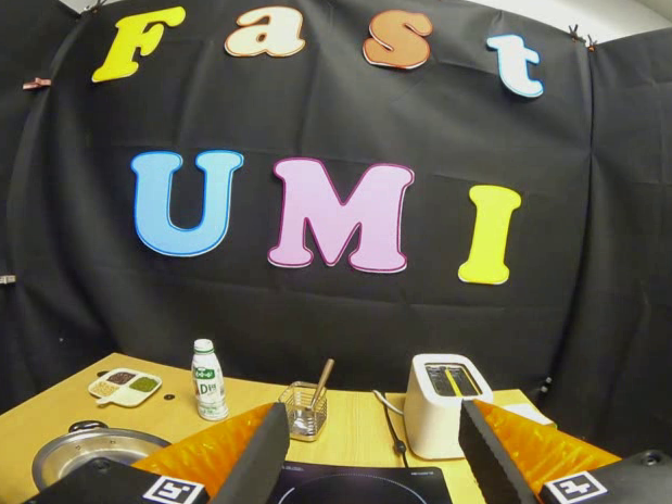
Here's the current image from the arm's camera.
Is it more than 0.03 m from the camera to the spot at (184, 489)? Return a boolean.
True
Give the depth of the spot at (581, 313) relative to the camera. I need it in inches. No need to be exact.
The spot at (581, 313) sits about 38 in away.
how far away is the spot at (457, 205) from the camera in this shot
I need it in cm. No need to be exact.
97 cm from the camera.
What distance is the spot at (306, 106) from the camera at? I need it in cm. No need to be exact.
Close to 92 cm.
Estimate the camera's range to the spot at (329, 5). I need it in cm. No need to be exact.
The spot at (329, 5) sits about 89 cm away.
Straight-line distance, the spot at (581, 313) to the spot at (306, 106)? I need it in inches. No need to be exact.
Around 46 in, point to point.
